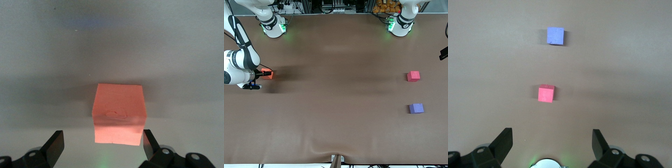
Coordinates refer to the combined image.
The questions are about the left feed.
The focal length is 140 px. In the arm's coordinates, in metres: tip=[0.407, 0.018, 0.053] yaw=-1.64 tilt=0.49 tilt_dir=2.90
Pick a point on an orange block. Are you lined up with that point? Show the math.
Orange block: pixel (119, 113)
Going straight down, the gripper lands at: (104, 133)
Offset right in the image ≈ 0.017 m
Offset up in the image ≈ 0.031 m
Image right, in the arm's axes = (cos(yaw), sin(yaw)) = (cos(-1.64), sin(-1.64)) = (-0.069, -0.998)
Image up, in the arm's axes = (-sin(yaw), cos(yaw)) = (0.998, -0.069)
Move = offset right · image right + offset up · image up = 0.017 · (-0.069, -0.998) + 0.031 · (0.998, -0.069) = (0.030, -0.019) m
New position = tip + move = (0.407, 0.018) + (0.030, -0.019) = (0.437, -0.001) m
Length of the move = √(0.030² + (-0.019)²) = 0.036 m
Lined up (within 0.02 m)? 0.036 ≥ 0.02, so no
